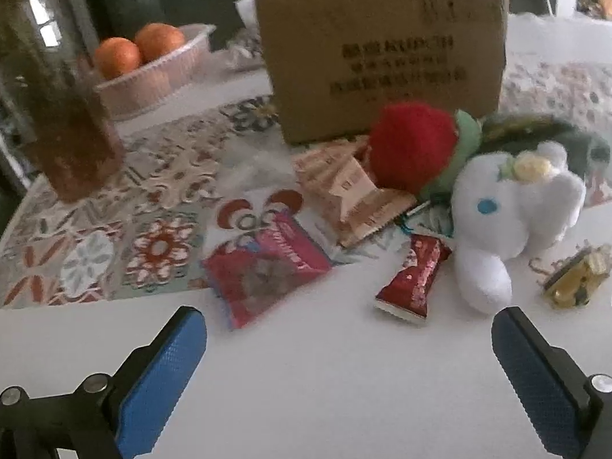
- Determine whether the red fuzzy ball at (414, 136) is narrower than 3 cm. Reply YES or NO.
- NO
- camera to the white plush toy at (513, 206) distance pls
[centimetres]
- About 20.4 cm
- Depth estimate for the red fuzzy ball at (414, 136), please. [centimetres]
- About 24.9 cm
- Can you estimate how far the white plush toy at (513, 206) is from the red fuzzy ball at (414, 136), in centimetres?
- About 8.8 cm
